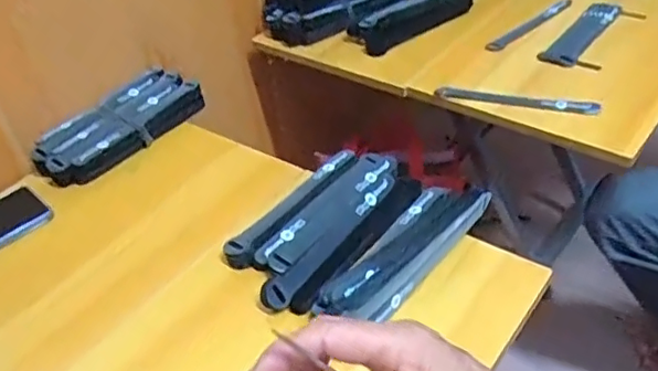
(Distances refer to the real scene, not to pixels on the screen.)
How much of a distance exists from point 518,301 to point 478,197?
0.368ft

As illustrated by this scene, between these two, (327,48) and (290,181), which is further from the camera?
(327,48)

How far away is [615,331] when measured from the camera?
3.590ft

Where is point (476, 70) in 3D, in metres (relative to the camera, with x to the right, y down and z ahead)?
(0.236, -0.184, 1.002)

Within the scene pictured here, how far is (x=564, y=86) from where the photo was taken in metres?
0.97

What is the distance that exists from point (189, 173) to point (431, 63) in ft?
1.43

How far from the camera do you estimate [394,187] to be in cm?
67.2

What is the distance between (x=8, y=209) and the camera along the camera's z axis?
0.74 meters

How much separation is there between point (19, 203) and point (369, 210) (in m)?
0.42

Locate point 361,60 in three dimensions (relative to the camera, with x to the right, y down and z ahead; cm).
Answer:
(4.8, -18.4, 92.0)

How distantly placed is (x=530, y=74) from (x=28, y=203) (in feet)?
2.50

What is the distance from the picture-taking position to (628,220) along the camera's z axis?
29.96 inches

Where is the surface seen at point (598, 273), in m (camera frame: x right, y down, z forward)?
(0.467, 0.152, 1.084)

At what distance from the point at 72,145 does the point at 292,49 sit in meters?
0.35

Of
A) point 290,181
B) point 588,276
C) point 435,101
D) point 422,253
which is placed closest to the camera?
point 422,253

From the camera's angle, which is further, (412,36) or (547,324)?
(547,324)

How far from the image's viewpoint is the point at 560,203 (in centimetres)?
139.0

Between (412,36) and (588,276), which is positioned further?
(588,276)

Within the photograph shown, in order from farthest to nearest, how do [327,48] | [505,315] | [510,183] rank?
[510,183]
[327,48]
[505,315]

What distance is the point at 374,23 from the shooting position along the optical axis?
3.047 feet

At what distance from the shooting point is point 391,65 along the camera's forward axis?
91.7 cm

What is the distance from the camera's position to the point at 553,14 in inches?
39.58

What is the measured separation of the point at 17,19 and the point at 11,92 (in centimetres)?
8.6
